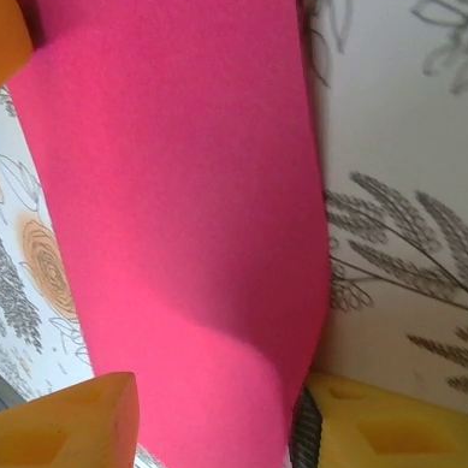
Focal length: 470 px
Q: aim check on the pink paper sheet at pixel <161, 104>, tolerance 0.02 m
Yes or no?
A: no
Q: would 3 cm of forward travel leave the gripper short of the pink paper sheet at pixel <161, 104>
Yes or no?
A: no
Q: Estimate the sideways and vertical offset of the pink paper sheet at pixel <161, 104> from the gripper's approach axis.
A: 0.010 m left; 0.053 m up
